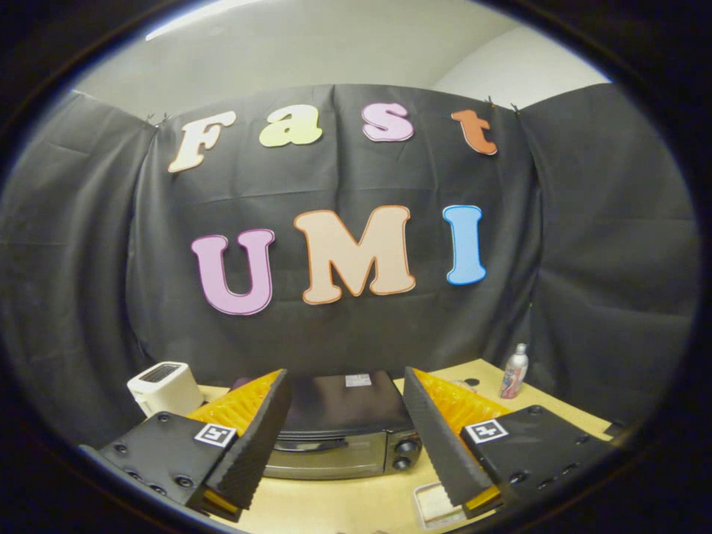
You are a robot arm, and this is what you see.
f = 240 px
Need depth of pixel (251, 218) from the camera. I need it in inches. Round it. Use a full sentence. Pixel (251, 218) has a depth from the camera of 28 inches.
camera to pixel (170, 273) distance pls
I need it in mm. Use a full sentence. The range from the camera to pixel (170, 273) is 679 millimetres.
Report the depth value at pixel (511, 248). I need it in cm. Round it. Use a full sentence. Pixel (511, 248) is at a depth of 80 centimetres.
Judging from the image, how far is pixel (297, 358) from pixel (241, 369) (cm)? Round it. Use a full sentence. The segment joining pixel (297, 358) and pixel (241, 369) has a length of 22 centimetres.
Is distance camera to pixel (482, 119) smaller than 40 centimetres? nope
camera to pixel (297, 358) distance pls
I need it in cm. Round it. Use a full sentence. Along the camera's viewing axis, pixel (297, 358) is 72 centimetres out.
